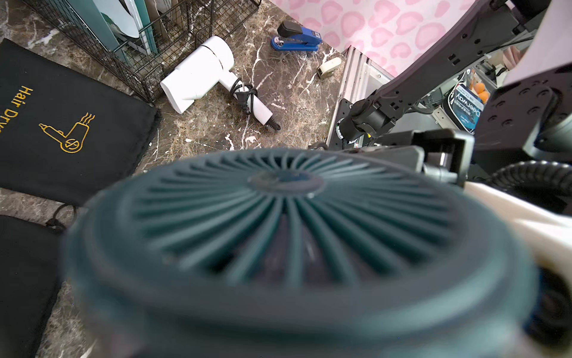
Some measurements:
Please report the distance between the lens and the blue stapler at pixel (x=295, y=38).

21.4 in from the camera.

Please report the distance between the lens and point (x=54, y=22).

14.6 in from the camera.

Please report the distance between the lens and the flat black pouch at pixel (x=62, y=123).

13.3 in from the camera.

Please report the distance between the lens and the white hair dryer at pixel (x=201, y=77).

15.4 in from the camera.

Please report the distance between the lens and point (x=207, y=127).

17.0 in from the camera.

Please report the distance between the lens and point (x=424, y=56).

13.7 in from the camera.

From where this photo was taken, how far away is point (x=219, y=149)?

Roughly 16.9 in from the viewpoint.

